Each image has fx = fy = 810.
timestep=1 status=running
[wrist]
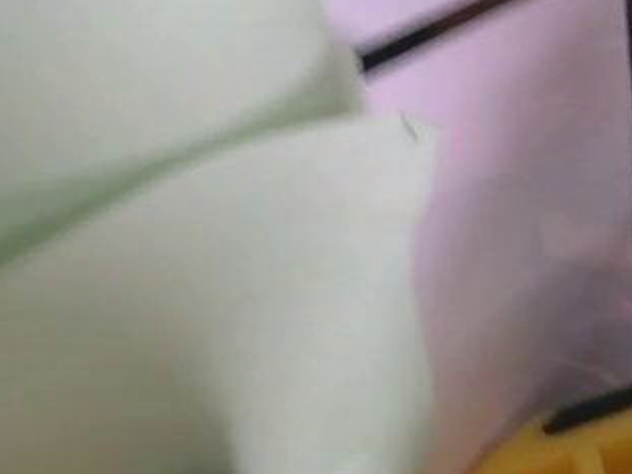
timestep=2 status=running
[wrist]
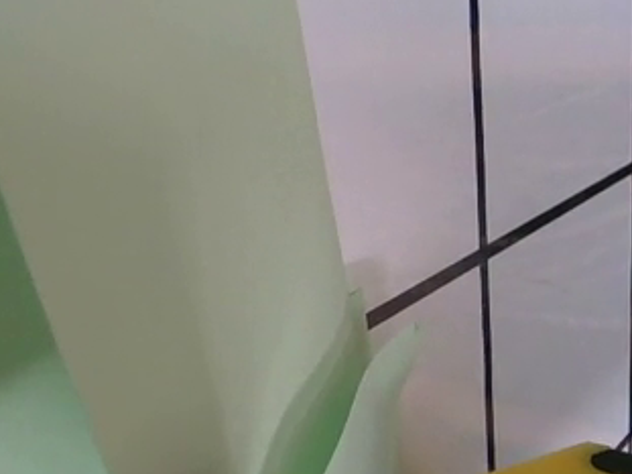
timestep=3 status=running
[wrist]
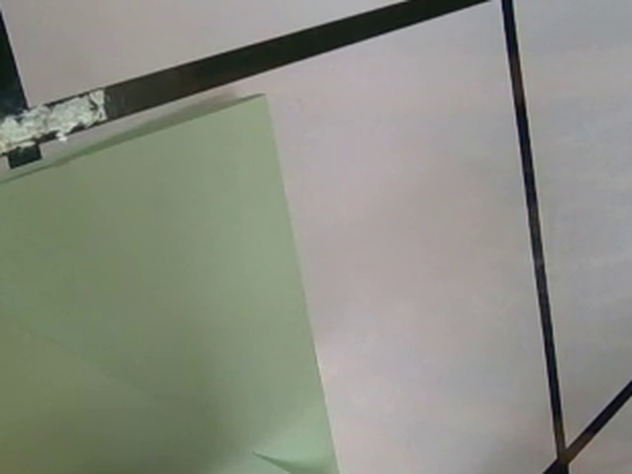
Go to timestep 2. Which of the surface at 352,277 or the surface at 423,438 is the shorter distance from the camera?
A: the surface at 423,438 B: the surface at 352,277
B: the surface at 352,277
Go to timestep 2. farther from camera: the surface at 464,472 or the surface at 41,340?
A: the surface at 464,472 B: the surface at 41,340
A: the surface at 464,472
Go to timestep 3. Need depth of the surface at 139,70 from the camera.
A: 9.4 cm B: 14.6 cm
A: 9.4 cm
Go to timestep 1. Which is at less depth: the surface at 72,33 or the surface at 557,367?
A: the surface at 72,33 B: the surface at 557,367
A: the surface at 72,33
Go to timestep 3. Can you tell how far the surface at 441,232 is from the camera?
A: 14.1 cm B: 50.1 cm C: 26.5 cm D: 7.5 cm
A: 14.1 cm
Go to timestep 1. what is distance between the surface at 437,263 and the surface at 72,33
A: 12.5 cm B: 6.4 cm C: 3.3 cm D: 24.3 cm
B: 6.4 cm
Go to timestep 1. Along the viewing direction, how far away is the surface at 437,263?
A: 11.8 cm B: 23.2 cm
A: 11.8 cm
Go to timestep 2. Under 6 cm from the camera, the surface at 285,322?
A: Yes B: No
B: No
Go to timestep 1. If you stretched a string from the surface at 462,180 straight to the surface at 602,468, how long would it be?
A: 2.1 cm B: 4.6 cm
B: 4.6 cm
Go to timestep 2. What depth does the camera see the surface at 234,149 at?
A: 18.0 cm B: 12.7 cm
B: 12.7 cm
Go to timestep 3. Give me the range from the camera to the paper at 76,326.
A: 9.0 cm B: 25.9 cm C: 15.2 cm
A: 9.0 cm
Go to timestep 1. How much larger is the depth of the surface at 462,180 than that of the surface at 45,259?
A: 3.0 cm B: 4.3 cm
B: 4.3 cm
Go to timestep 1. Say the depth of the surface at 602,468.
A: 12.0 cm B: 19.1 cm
A: 12.0 cm
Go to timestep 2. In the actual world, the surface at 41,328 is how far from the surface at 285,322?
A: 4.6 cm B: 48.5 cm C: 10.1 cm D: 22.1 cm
A: 4.6 cm
